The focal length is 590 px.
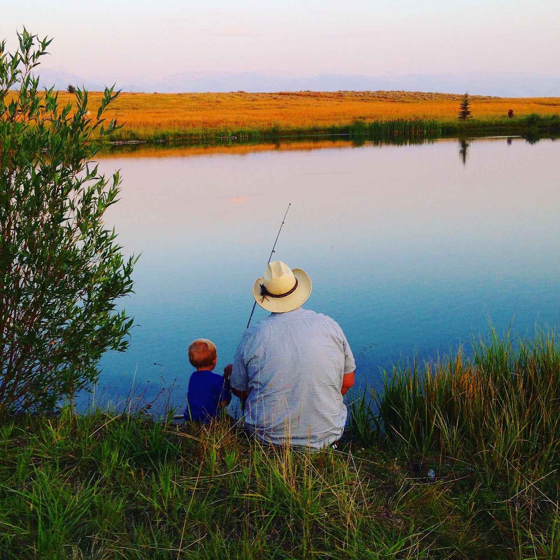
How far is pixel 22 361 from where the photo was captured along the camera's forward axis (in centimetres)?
362

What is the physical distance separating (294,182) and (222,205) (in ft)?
11.1

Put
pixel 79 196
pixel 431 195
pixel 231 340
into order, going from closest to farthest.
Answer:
pixel 231 340 → pixel 79 196 → pixel 431 195

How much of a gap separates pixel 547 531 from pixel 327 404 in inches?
42.8

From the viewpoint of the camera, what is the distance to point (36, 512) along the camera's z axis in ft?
8.11

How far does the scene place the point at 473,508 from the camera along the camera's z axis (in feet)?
8.77

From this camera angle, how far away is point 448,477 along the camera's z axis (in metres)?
2.97

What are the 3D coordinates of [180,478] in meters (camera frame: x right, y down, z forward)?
(-0.46, 0.92, 2.76)

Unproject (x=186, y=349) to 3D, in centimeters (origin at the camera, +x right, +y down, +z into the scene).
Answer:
(-90, 67, 565)

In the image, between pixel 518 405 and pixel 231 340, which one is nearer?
pixel 518 405

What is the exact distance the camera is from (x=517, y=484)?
276 centimetres

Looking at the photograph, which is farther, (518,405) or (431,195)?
(431,195)

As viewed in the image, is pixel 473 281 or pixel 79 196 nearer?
pixel 473 281

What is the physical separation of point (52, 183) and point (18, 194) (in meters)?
0.48

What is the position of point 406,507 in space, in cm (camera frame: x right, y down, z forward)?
(55, 99, 259)

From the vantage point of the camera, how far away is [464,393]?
3.47m

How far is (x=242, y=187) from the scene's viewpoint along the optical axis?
15.5 metres

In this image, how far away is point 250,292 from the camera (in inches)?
289

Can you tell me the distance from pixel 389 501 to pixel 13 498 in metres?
1.62

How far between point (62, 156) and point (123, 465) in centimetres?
183

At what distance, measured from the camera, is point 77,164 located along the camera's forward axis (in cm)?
357

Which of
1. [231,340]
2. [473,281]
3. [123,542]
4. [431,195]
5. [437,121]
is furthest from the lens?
[437,121]

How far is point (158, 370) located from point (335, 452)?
2.57 meters
